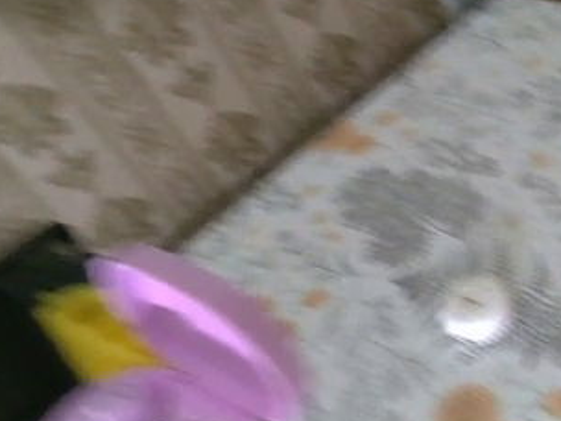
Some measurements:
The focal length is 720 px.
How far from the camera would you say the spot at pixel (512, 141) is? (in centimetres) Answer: 58.4 centimetres.
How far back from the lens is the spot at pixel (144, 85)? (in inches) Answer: 28.6 inches.
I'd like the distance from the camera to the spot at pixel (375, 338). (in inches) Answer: 19.8 inches.
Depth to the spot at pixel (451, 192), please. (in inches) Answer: 22.6 inches.
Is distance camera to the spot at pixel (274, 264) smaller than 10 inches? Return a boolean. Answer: False
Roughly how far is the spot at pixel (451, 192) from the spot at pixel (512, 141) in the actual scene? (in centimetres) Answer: 7.0 centimetres.
